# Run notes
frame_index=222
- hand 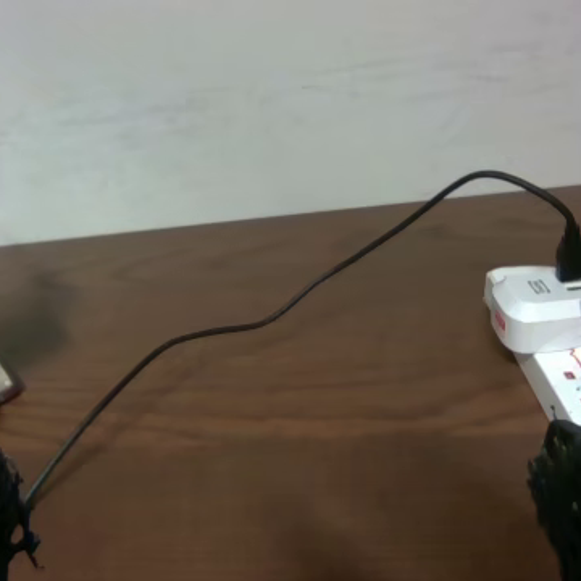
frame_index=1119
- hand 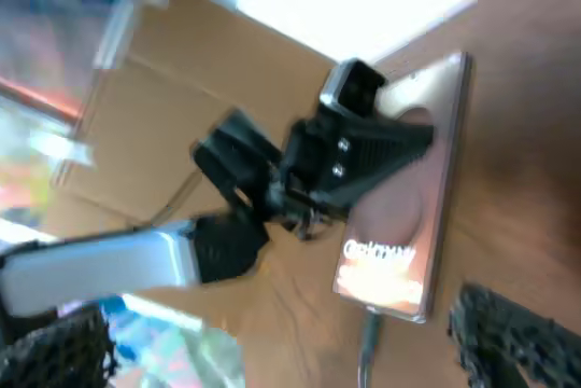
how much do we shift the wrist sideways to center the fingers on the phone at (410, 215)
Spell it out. Right by eight centimetres.
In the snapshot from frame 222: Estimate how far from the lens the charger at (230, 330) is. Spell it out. Forty-four centimetres.
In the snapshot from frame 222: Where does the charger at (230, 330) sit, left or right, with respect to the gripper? Left.
